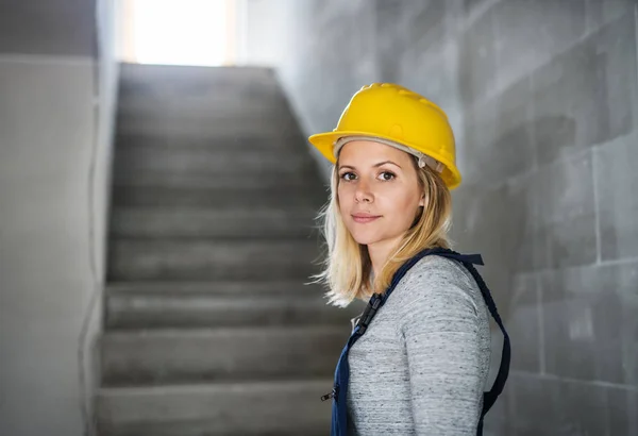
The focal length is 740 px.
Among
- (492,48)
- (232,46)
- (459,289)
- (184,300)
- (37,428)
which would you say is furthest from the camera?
(232,46)

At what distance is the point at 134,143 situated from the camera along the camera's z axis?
15.0 feet

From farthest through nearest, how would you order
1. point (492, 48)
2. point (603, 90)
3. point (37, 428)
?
point (37, 428) > point (492, 48) > point (603, 90)

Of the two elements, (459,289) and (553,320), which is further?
(553,320)

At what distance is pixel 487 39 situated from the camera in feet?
7.64

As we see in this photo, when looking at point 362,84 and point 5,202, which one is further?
point 362,84

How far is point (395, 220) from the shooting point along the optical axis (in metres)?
1.42

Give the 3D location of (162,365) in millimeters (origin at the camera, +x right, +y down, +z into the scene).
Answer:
(-651, 611, 3080)

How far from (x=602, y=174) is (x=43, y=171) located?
206 cm

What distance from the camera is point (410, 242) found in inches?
54.4

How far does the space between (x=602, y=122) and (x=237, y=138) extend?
3297 mm

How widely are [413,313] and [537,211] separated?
95cm

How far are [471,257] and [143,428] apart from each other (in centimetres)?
194

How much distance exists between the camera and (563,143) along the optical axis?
1.88 metres

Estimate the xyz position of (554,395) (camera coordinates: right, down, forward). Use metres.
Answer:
(0.61, 0.46, 1.93)

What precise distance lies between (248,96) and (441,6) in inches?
116

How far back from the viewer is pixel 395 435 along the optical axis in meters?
1.27

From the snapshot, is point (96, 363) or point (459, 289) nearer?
point (459, 289)

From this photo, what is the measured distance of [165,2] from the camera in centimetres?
838

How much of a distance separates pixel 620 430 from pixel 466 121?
3.82 ft

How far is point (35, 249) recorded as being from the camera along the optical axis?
2.81 meters

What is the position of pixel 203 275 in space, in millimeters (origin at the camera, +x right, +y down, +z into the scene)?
(-568, 285, 3650)

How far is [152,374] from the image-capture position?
10.1ft
